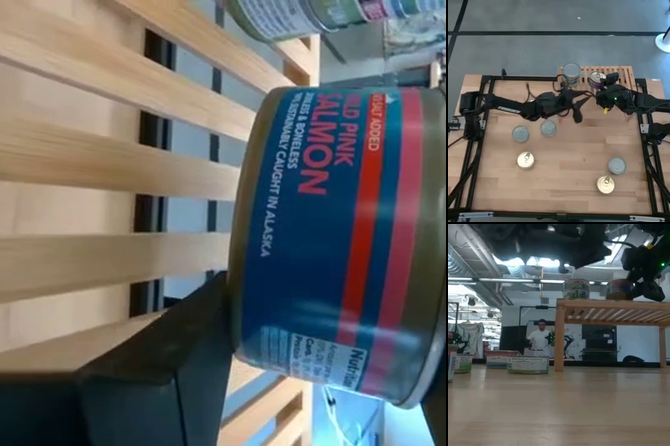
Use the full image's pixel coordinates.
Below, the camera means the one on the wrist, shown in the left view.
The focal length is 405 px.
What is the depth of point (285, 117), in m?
0.097
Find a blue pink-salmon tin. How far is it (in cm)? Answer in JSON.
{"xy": [343, 212], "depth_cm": 8.6}
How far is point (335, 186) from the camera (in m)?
0.088
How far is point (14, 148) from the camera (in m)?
0.096
